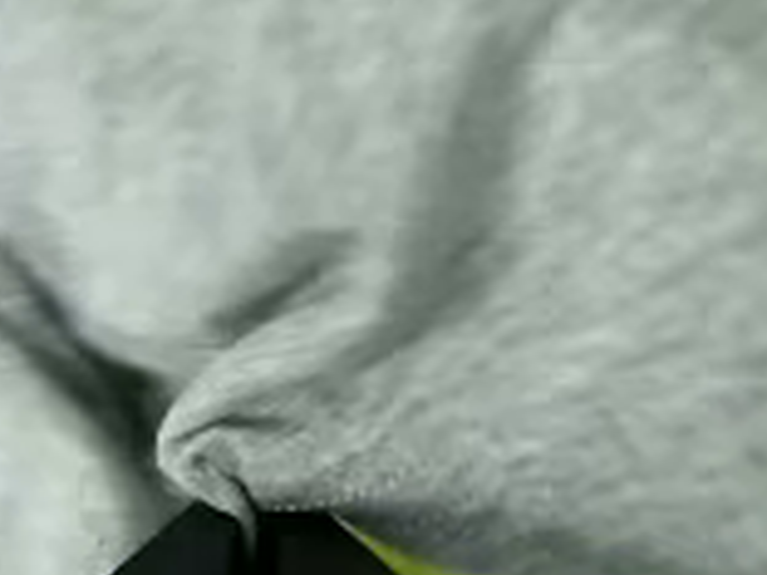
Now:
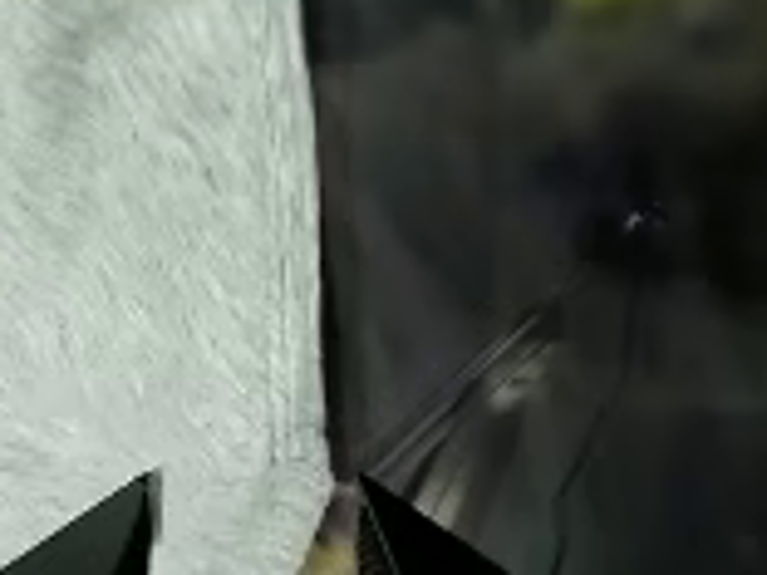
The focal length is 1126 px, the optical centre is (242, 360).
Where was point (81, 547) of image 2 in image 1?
on the gripper
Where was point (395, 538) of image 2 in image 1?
on the gripper
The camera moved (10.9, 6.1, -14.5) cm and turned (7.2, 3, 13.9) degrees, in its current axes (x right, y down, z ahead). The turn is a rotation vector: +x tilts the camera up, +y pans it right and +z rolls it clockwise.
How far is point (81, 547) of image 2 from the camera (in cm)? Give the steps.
Match in image 1: it moves with the camera, so can't triangulate
Depth by eye ≈ 16.3 cm
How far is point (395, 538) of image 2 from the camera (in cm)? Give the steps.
Match in image 1: it moves with the camera, so can't triangulate
Depth by eye ≈ 16.8 cm
